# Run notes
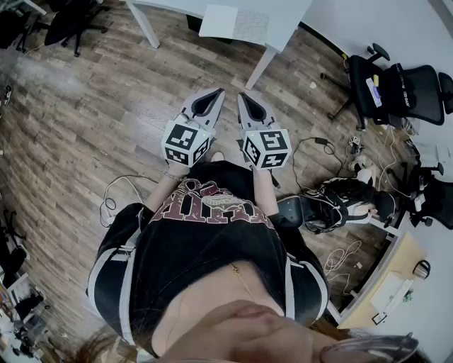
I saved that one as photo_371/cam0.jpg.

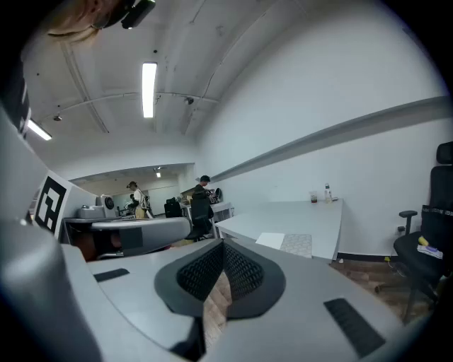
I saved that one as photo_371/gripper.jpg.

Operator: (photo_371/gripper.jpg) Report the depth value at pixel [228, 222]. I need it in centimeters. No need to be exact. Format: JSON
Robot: {"answer_cm": 108}
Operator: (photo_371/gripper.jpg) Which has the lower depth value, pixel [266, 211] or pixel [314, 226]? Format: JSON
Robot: {"answer": "pixel [314, 226]"}
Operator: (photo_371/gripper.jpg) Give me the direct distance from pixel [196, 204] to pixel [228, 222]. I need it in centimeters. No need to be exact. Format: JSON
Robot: {"answer_cm": 121}
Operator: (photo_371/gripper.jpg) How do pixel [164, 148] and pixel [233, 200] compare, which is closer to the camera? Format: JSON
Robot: {"answer": "pixel [233, 200]"}
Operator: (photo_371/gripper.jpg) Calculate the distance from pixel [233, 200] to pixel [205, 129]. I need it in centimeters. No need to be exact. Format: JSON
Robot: {"answer_cm": 213}
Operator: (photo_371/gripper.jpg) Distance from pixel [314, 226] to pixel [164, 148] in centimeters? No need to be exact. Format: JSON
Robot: {"answer_cm": 366}
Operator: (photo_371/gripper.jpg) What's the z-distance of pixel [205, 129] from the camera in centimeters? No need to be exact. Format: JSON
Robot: {"answer_cm": 285}
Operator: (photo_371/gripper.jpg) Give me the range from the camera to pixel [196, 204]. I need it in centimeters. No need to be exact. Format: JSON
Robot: {"answer_cm": 213}
